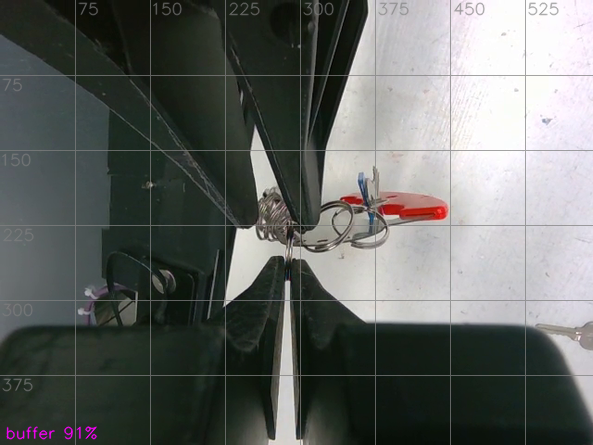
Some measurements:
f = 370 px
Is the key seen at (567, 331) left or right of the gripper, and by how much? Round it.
right 9 inches
